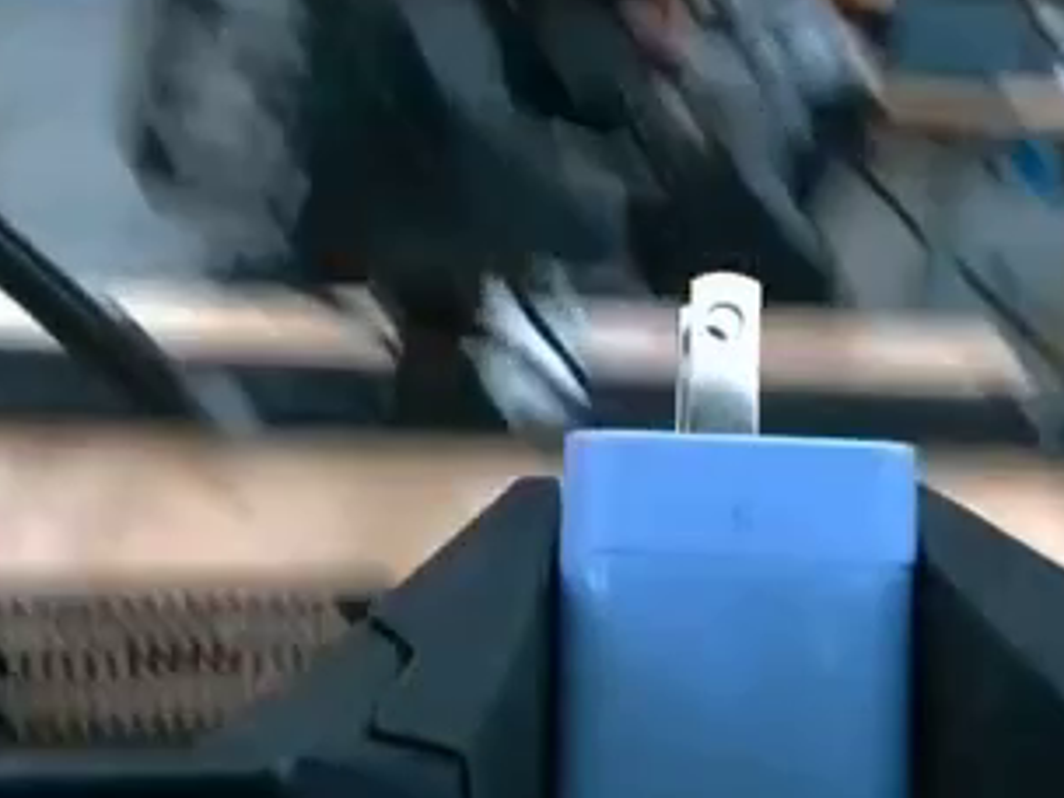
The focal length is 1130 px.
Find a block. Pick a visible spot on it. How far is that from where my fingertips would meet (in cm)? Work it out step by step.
Where the fingertips would meet: pixel (708, 521), depth ≈ 10.9 cm
Block: pixel (733, 656), depth ≈ 8.5 cm
Ahead = object depth − fingertip depth = 8.5 − 10.9 = -2.4 cm
Right of the fingertips ≈ 0.0 cm
Down from the fingertips ≈ 0.6 cm
Straight-line distance = √(ahead² + right² + down²) = √((-2.4)² + 0.0² + 0.6²) = 2.5 cm
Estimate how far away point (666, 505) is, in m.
0.09
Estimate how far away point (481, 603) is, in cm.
7.6
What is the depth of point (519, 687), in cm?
7.4
